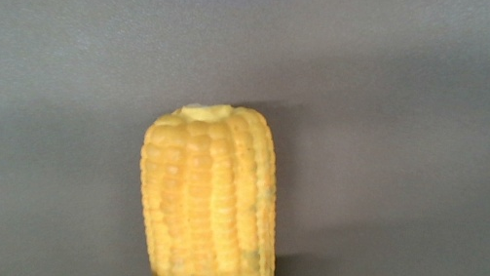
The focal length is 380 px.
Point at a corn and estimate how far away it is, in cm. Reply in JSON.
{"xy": [207, 156], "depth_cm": 12.1}
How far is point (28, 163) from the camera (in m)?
0.17
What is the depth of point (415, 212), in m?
0.17
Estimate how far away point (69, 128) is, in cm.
16.7
